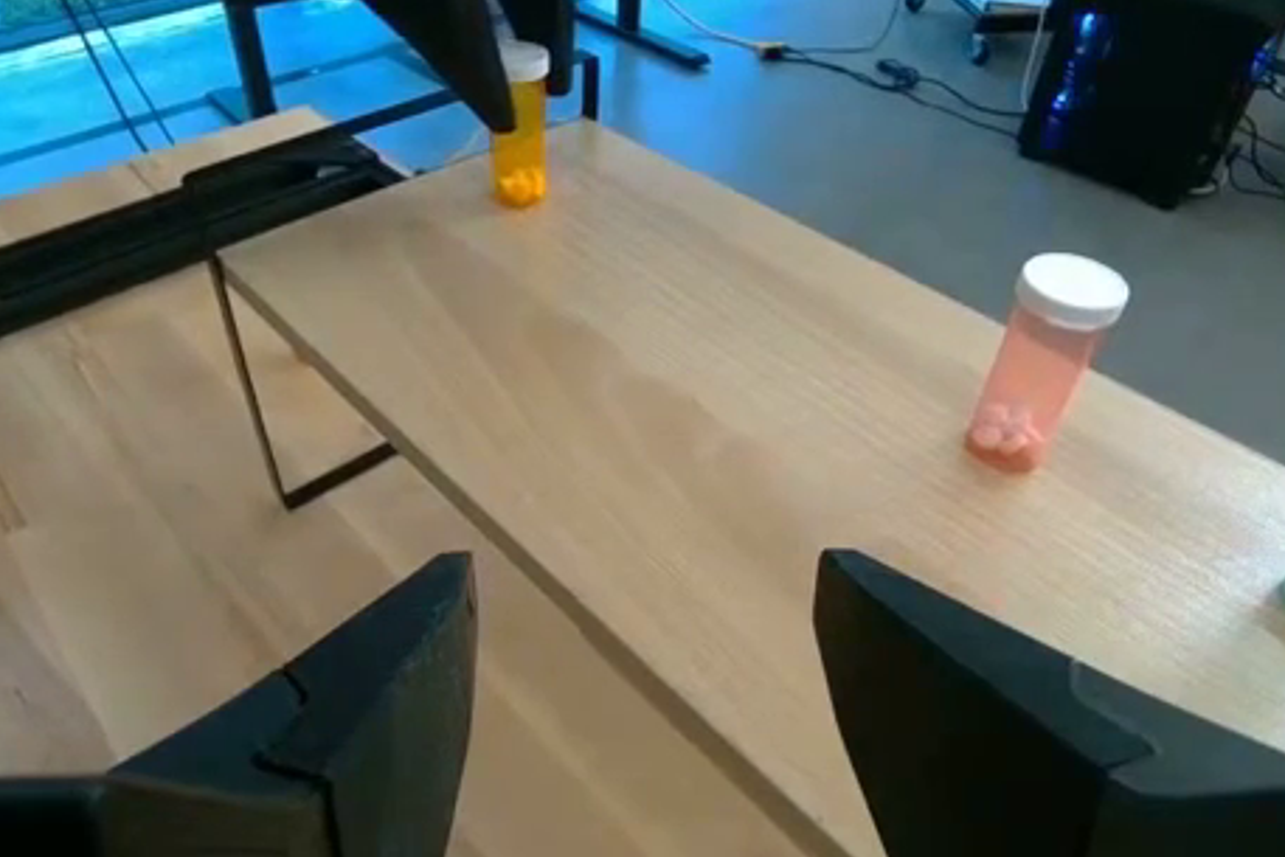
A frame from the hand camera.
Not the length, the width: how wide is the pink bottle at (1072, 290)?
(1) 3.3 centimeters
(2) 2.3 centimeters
2
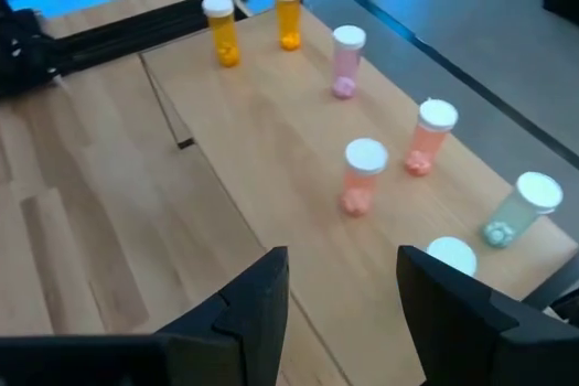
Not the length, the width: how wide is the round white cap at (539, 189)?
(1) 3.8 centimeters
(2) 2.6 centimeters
2
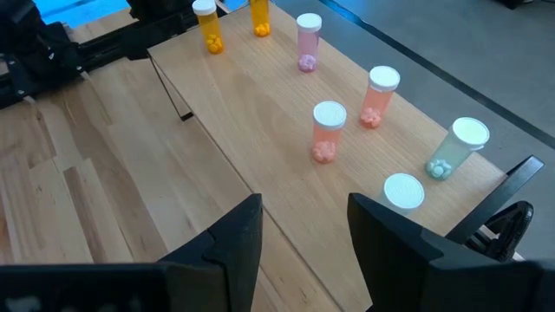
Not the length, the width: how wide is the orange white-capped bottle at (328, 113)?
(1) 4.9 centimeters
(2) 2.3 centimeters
2
